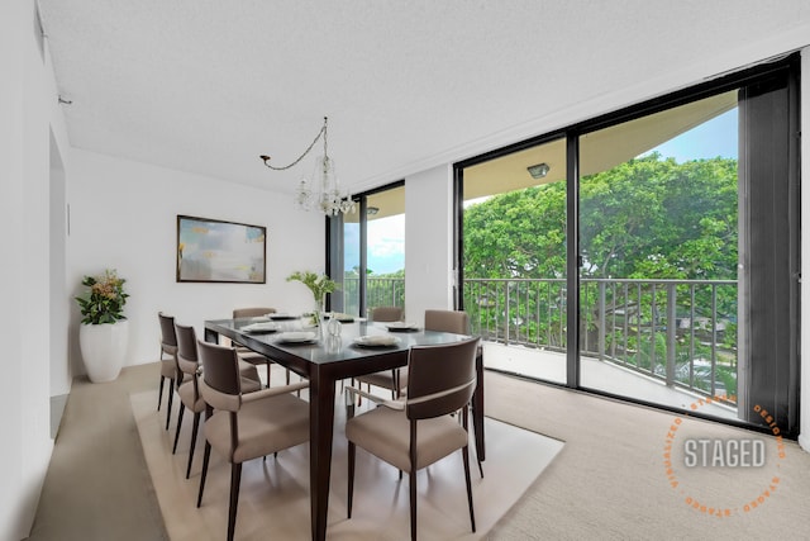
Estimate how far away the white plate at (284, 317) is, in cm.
290.9
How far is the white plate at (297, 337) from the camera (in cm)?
185.0
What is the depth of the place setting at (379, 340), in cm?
178.7
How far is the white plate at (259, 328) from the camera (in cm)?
220.5
